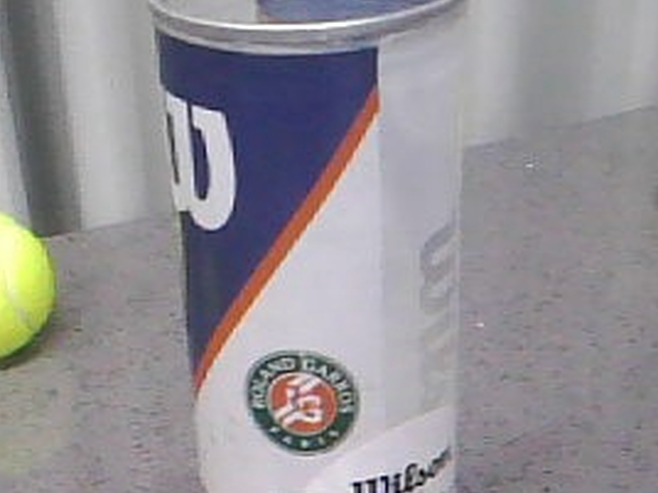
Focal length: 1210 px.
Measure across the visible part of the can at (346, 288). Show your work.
Actual size ≈ 6.8 cm
Edge pixels: (184, 286), (459, 291)
Size in the image = sqrt((459 - 184)^2 + (291 - 286)^2) = 275 px
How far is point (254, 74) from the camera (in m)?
0.252
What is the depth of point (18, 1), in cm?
62.0
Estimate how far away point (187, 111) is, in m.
0.267
